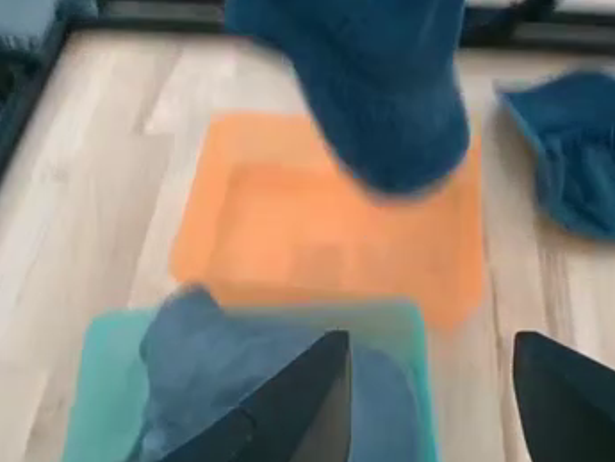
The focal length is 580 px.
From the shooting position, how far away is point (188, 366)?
0.39 m

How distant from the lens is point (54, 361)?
1.668ft

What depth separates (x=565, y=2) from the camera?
2.371 feet

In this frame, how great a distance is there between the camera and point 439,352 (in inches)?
19.24

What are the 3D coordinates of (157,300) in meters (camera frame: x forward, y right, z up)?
(0.534, -0.133, -0.063)

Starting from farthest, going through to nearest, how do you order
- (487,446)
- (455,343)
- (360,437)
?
(455,343)
(487,446)
(360,437)

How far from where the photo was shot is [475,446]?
443 millimetres

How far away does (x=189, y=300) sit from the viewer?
41.0 centimetres

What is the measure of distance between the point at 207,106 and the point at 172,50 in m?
0.11

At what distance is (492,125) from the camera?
2.068 feet

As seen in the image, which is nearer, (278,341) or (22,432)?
(278,341)

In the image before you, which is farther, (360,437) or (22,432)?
(22,432)

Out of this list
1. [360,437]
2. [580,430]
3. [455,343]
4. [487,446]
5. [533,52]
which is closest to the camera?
[580,430]

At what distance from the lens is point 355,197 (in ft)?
1.92

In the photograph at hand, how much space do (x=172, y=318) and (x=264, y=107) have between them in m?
0.33

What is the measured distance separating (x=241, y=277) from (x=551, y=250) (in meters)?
0.30

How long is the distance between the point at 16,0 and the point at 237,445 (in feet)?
8.47

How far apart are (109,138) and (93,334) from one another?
0.27 meters

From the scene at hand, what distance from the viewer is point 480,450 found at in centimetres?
44.1

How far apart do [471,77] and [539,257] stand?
9.92 inches

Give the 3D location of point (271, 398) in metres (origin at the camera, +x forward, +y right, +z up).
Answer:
(0.078, -0.005, -0.022)

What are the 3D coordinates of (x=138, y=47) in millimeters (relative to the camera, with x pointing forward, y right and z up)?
(727, -201, 221)
